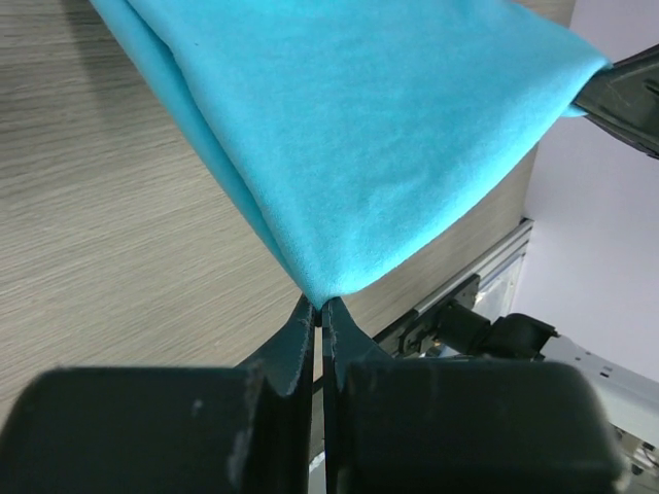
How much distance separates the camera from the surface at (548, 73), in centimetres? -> 20.3 centimetres from the camera.
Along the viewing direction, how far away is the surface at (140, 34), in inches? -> The surface at (140, 34) sits about 5.9 inches away.
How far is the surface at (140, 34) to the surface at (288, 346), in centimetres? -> Around 13.4 centimetres.
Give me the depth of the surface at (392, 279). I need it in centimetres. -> Around 46.4 centimetres.
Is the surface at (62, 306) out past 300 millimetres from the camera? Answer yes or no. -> no
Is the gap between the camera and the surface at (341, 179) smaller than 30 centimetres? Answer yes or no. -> yes
